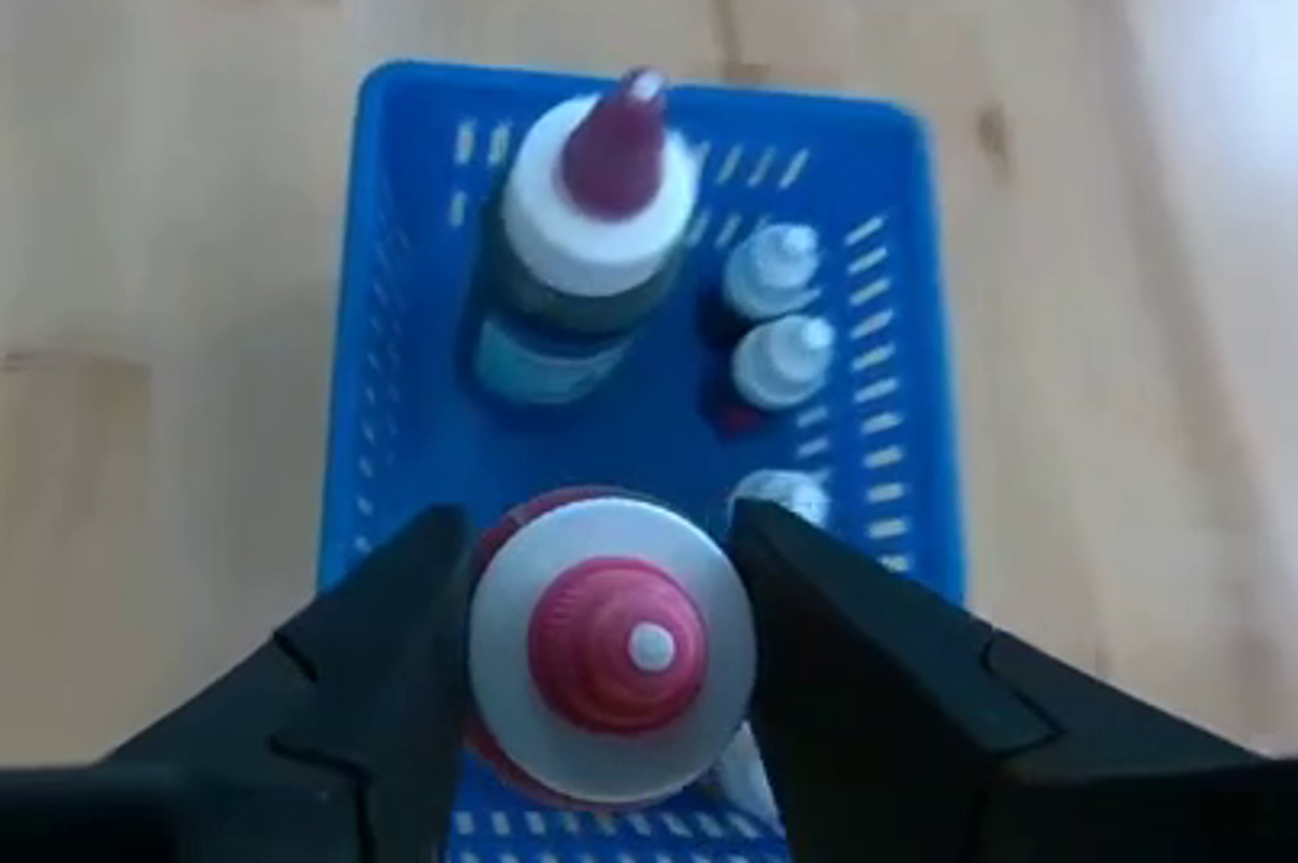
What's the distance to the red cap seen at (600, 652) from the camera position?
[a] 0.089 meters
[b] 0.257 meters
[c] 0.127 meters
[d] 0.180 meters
a
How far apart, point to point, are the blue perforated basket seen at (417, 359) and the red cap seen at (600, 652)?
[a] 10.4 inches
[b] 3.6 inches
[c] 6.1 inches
c
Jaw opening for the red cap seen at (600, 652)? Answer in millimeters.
15 millimeters.
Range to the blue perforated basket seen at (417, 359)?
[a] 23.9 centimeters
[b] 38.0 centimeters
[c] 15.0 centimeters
a
